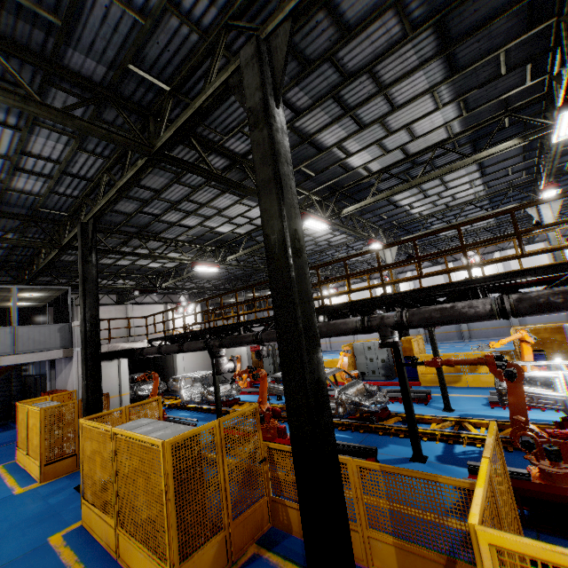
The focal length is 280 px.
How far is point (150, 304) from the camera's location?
28.9 meters

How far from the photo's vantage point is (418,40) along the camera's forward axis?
594cm

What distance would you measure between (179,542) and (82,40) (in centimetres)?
844

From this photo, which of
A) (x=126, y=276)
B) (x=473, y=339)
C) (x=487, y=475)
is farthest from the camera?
(x=473, y=339)

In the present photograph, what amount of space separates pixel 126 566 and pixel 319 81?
10361 millimetres

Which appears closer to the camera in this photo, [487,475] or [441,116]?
[487,475]

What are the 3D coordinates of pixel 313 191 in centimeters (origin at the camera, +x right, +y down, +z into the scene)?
(124, -386, 1182)

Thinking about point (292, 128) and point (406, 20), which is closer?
point (406, 20)

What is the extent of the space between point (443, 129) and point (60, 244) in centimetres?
1447

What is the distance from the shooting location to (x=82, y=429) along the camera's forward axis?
21.9 ft

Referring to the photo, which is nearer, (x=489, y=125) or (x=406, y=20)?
(x=406, y=20)

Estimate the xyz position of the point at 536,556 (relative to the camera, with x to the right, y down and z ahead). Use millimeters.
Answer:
(1459, 1577, 1642)

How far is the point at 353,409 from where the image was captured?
980 cm

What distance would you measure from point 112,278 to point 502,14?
2188 centimetres

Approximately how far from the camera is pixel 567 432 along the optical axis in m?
4.90

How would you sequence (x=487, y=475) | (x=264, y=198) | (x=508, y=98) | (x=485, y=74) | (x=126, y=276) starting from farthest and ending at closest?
1. (x=126, y=276)
2. (x=508, y=98)
3. (x=485, y=74)
4. (x=264, y=198)
5. (x=487, y=475)

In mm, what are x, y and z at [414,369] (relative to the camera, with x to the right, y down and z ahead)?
(6889, 4538, 15047)

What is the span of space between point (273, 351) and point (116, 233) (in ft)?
31.3

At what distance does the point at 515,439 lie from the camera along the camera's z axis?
17.1ft

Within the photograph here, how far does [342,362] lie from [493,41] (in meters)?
12.0

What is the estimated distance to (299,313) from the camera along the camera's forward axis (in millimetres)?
3596

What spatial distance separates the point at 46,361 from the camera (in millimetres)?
15844

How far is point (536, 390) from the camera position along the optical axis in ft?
21.6
